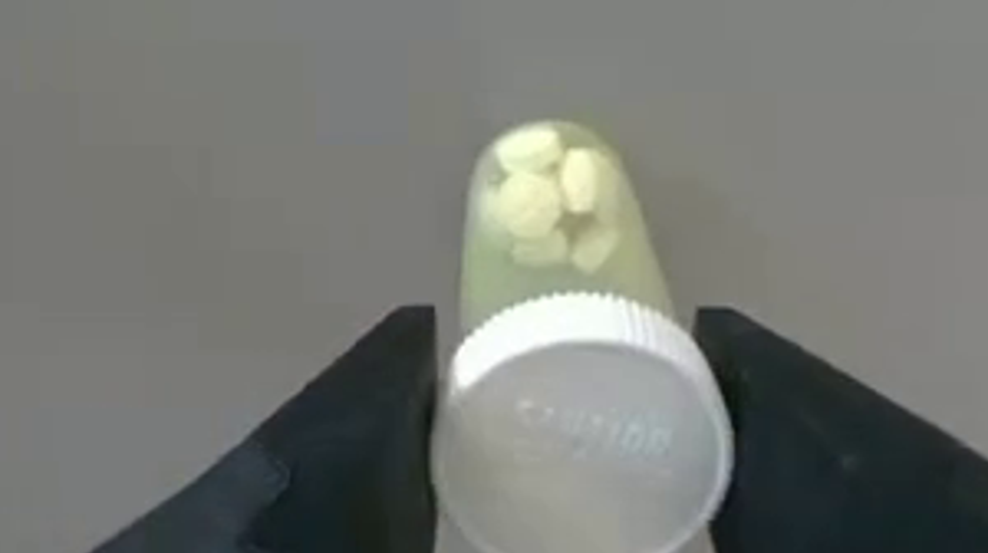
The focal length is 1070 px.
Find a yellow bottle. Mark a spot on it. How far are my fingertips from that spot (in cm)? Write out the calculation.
Where the fingertips would meet: pixel (568, 356), depth ≈ 11.0 cm
Yellow bottle: pixel (568, 357), depth ≈ 8.8 cm
Ahead = object depth - fingertip depth = 8.8 - 11.0 = -2.2 cm
Right of the fingertips ≈ -0.2 cm
Down from the fingertips ≈ -0.4 cm
Straight-line distance = √(ahead² + right² + down²) = √((-2.2)² + (-0.2)² + (-0.4)²) = 2.2 cm
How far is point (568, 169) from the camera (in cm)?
14.0
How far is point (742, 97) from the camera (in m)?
0.149
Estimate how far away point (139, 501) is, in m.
0.182
